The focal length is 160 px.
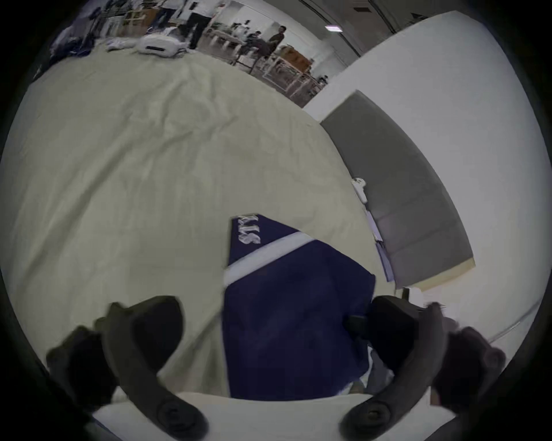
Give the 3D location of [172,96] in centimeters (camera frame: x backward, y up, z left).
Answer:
(-22.5, 25.6, 21.4)

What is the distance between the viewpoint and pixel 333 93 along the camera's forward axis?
1.018m

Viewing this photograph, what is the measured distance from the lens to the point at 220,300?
0.152m

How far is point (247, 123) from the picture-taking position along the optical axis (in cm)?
34.9

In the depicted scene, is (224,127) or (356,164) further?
(356,164)

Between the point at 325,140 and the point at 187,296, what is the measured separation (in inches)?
35.20

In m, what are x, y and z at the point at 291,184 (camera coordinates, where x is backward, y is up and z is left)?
(-0.341, 0.078, -0.033)

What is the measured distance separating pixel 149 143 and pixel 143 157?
0.029 m

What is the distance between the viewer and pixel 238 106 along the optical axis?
365mm

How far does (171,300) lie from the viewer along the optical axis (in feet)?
0.214

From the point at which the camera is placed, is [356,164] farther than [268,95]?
Yes

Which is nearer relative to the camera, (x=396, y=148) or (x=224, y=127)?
(x=224, y=127)

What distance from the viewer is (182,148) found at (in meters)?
0.202

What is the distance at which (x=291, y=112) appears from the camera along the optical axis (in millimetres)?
640

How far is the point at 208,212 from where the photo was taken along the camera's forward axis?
191 millimetres

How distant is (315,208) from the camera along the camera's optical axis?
363 millimetres

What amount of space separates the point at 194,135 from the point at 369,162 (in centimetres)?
77.4

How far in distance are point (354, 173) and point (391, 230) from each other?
0.347 metres

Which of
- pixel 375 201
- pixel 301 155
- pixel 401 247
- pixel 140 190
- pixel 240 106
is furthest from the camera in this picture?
pixel 375 201

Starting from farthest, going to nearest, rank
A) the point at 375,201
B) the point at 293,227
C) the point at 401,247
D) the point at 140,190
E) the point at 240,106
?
the point at 375,201
the point at 401,247
the point at 240,106
the point at 293,227
the point at 140,190

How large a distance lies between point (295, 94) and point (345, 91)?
3.699m

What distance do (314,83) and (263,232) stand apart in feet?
15.833

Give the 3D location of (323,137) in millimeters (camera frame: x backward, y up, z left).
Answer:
(-788, 451, -256)
